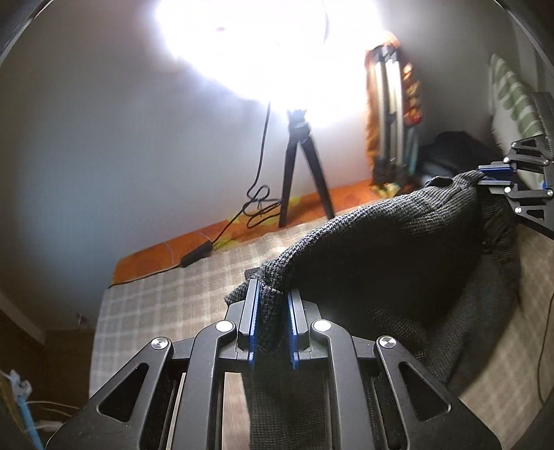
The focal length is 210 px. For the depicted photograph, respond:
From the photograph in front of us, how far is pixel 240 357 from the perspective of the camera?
64 millimetres

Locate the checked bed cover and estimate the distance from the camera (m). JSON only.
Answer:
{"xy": [166, 298], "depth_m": 0.289}

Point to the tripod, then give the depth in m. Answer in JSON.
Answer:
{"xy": [288, 173], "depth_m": 0.308}

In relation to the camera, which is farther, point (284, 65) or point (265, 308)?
point (284, 65)

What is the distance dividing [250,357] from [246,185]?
314 millimetres

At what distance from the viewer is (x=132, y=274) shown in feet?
1.149

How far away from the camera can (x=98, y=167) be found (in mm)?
277

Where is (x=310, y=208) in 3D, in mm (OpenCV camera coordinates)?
(66, -40, 376)

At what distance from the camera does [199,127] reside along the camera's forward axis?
0.946ft

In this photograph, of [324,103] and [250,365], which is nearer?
[250,365]

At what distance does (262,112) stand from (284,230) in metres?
0.189

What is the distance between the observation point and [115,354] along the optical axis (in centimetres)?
22.1

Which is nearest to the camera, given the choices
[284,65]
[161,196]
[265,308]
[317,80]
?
[265,308]

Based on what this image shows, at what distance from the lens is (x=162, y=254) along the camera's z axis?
369 mm

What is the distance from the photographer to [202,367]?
53mm

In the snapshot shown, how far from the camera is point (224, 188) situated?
35.5cm

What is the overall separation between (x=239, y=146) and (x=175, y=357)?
31.1 centimetres

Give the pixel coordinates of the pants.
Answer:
(398, 249)

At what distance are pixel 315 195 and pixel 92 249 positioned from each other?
52.8cm

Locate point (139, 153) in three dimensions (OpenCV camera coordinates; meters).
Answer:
(-0.227, -0.131, 0.289)
